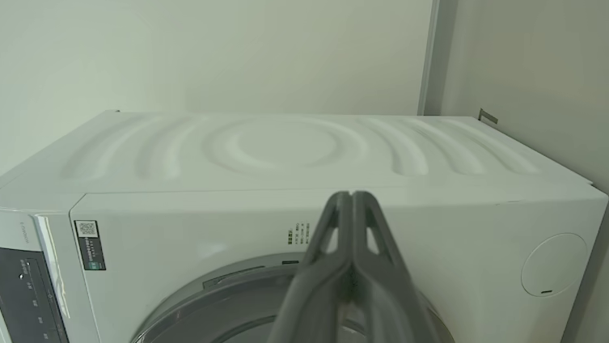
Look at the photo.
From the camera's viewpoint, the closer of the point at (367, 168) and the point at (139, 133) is the point at (367, 168).
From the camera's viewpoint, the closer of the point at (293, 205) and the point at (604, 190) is the point at (293, 205).
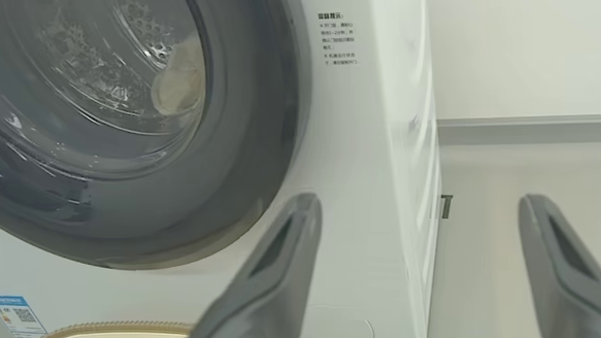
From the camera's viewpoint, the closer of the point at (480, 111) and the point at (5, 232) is the point at (5, 232).
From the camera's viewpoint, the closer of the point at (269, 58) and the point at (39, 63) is the point at (269, 58).
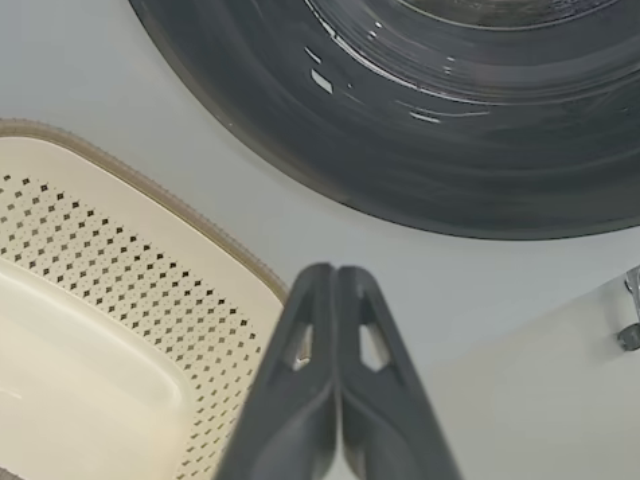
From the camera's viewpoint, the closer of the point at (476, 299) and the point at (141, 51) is the point at (141, 51).
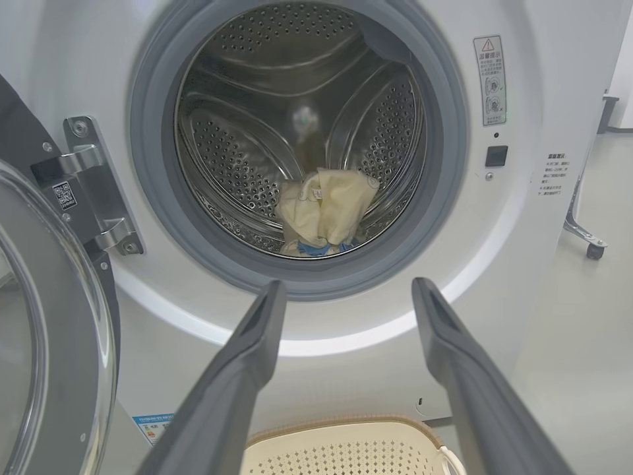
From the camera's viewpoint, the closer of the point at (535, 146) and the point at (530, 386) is the point at (535, 146).
